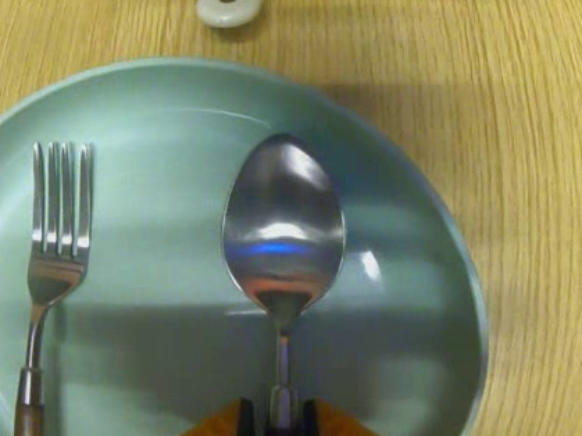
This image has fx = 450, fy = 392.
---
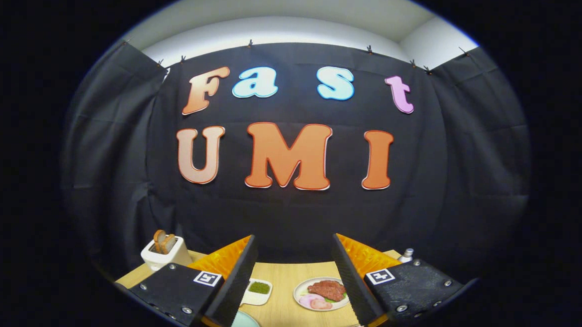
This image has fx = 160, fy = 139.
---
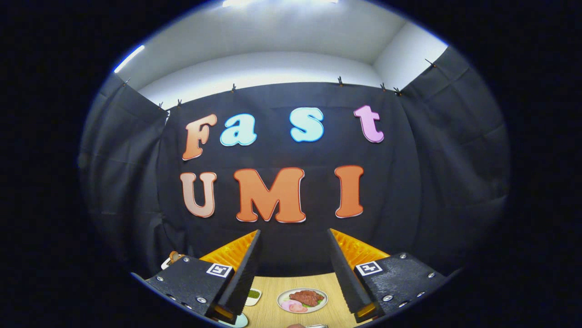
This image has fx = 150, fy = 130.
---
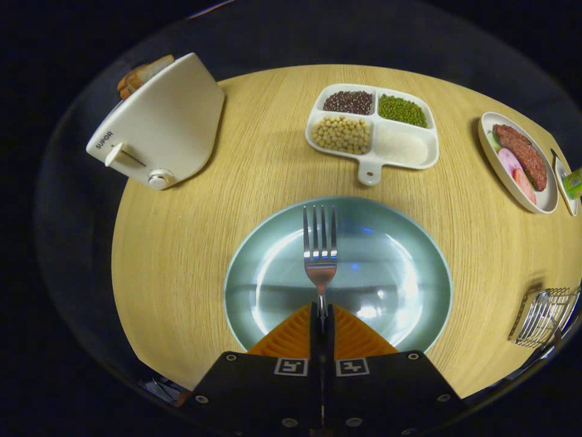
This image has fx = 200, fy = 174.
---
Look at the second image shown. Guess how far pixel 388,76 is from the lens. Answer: It's about 66 centimeters away.
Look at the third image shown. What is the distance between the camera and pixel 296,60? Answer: I'd estimate 113 centimeters.
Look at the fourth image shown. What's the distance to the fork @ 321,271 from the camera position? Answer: I'd estimate 14 centimeters.
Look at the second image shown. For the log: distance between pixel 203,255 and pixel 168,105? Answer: About 98 centimeters, straight-line.
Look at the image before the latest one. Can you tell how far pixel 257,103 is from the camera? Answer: 81 centimeters.
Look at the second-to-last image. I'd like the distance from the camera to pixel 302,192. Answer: 72 centimeters, roughly.
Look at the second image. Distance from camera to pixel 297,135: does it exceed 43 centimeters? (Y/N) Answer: Y
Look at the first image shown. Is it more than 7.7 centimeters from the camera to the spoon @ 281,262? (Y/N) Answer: Y
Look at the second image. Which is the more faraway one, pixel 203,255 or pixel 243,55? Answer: I'd go with pixel 243,55.
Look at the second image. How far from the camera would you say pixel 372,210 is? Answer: I'd estimate 67 centimeters.
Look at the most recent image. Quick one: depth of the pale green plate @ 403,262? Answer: About 16 centimeters.
